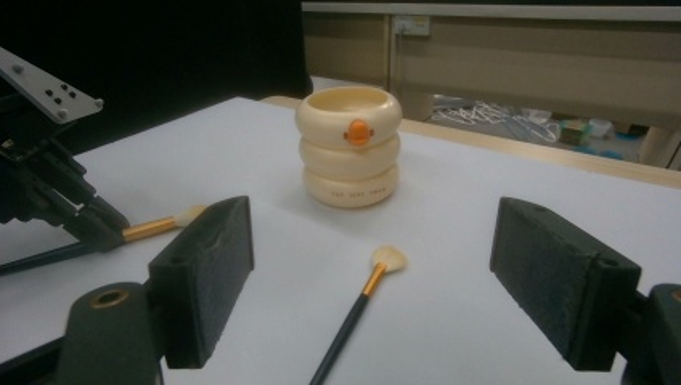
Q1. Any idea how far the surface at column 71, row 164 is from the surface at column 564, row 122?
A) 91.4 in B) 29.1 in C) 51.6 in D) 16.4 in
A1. A)

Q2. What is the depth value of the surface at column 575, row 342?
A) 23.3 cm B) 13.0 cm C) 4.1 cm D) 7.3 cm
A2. D)

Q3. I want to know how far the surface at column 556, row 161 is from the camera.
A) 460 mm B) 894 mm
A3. A)

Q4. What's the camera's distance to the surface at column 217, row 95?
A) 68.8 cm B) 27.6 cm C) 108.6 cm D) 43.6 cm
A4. A)

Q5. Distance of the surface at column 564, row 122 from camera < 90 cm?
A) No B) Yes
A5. A)

